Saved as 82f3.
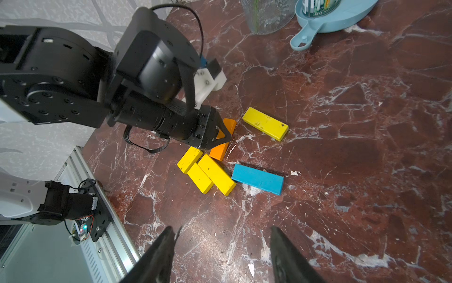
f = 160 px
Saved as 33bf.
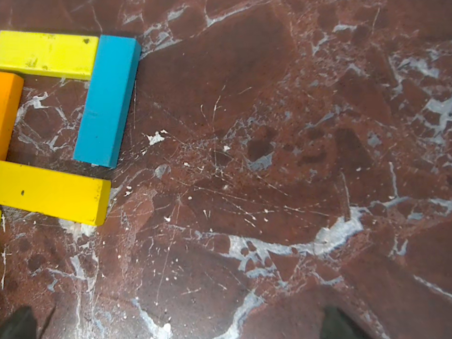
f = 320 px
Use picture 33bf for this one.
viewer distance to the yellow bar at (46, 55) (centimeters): 22.3
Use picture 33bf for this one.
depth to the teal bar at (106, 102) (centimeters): 21.8
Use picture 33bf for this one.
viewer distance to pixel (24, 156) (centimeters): 23.3
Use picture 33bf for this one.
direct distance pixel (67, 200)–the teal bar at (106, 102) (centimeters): 7.1
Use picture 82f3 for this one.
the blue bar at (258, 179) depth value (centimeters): 28.2
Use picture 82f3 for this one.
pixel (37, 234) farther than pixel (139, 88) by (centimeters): 39.2
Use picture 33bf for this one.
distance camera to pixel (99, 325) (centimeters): 22.2
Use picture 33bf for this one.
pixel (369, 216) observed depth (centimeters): 22.0
